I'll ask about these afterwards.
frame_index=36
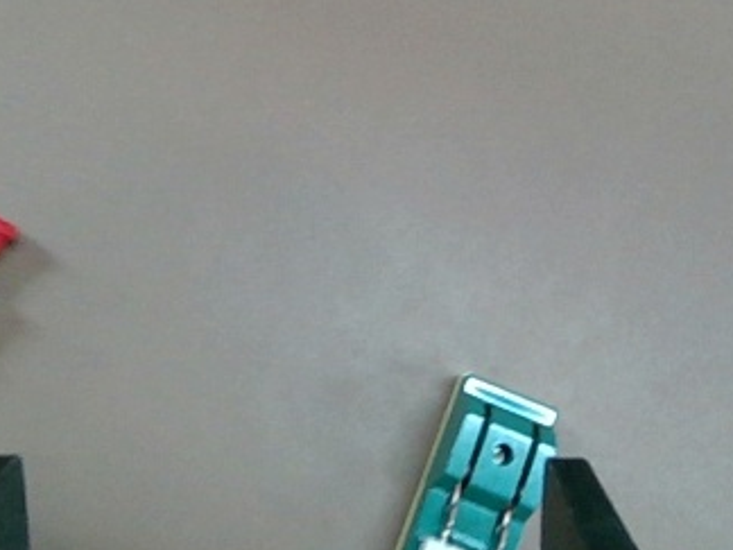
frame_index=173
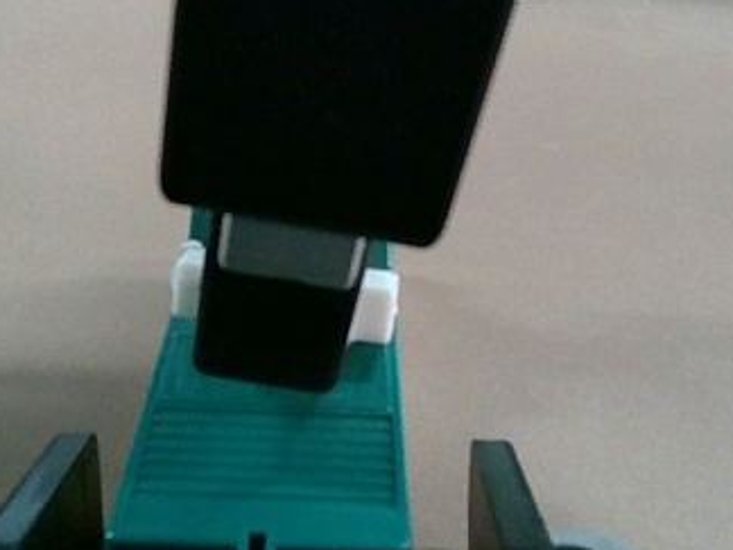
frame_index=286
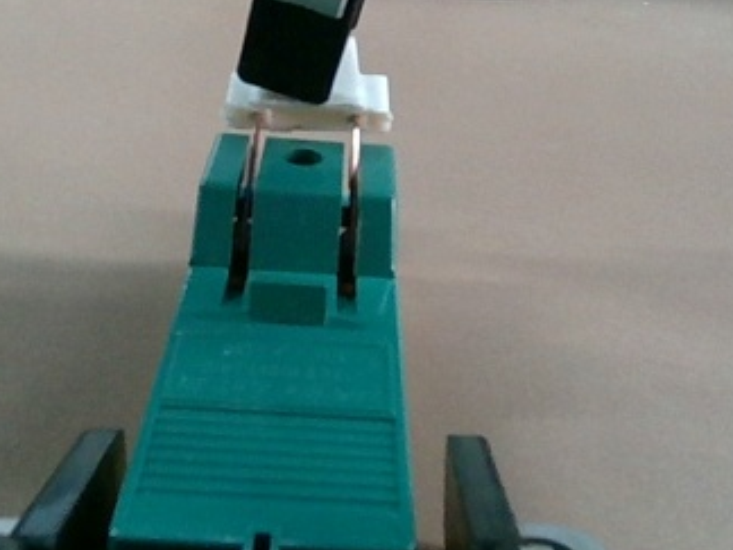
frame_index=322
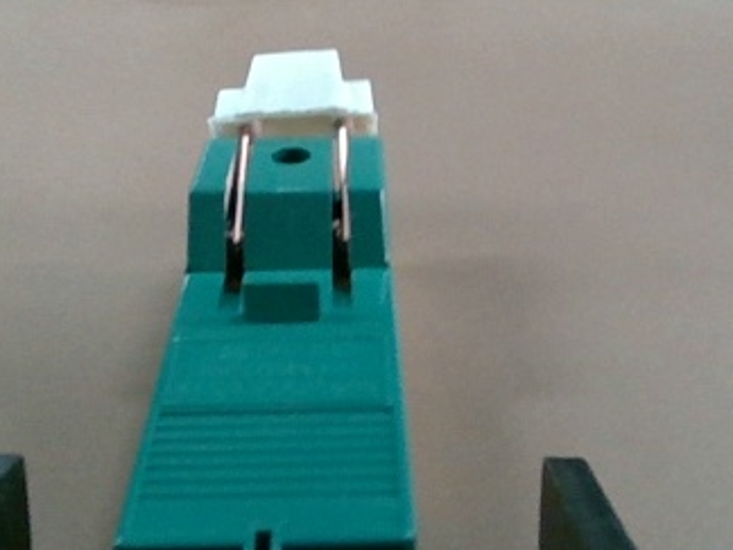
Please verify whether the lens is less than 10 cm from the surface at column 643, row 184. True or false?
false
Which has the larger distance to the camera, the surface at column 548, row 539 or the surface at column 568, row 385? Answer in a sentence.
Comparing the surface at column 548, row 539 with the surface at column 568, row 385, the object at greater depth is the surface at column 568, row 385.
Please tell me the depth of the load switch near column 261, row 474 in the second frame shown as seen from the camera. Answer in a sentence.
Along the camera's viewing axis, the load switch near column 261, row 474 in the second frame shown is 13.4 cm out.
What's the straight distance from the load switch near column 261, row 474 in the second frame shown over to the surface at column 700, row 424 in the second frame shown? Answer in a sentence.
The Euclidean distance from the load switch near column 261, row 474 in the second frame shown to the surface at column 700, row 424 in the second frame shown measures 11.0 cm.
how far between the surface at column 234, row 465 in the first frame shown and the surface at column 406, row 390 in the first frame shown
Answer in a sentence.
The surface at column 234, row 465 in the first frame shown and the surface at column 406, row 390 in the first frame shown sit about 8.4 cm from each other.
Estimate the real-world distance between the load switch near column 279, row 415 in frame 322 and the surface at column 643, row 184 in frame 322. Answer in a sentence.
As the crow flies, the load switch near column 279, row 415 in frame 322 to the surface at column 643, row 184 in frame 322 is 17.8 cm.
